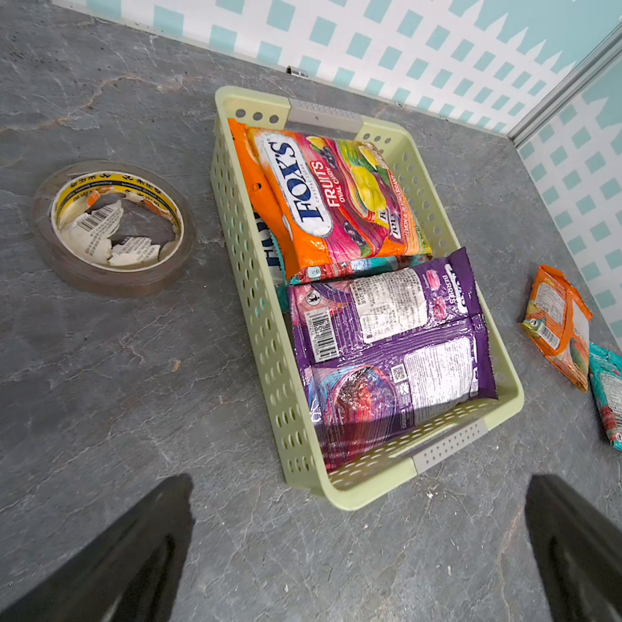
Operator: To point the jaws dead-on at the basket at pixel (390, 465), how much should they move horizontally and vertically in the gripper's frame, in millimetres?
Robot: Move 23 millimetres to the right and 102 millimetres down.
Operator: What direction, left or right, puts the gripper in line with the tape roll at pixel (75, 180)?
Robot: The answer is left.
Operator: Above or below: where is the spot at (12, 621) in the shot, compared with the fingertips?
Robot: The spot at (12, 621) appears below the fingertips in the shot.
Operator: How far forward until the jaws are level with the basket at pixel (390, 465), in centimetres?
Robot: 9.3 centimetres from the fingertips.
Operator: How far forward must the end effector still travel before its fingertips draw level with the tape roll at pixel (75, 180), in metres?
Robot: 0.198 metres from the fingertips.
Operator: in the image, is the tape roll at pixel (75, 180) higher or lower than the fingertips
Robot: In the image, the tape roll at pixel (75, 180) appears higher than the fingertips.
